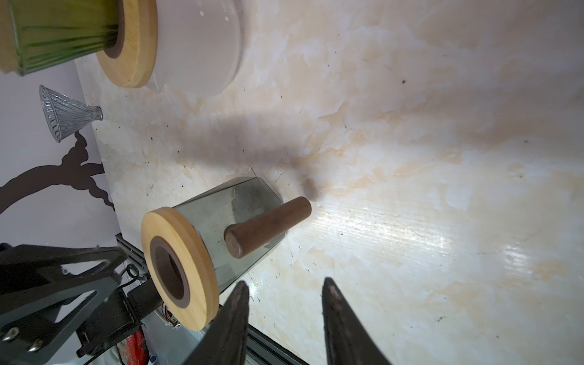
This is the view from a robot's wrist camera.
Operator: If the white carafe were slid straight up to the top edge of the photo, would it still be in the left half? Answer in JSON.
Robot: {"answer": "yes"}
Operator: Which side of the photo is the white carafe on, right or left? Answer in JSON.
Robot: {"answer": "left"}
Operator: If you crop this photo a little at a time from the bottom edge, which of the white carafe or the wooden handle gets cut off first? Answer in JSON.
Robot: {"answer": "the wooden handle"}
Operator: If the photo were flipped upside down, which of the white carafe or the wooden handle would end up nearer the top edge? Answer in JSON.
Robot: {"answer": "the wooden handle"}
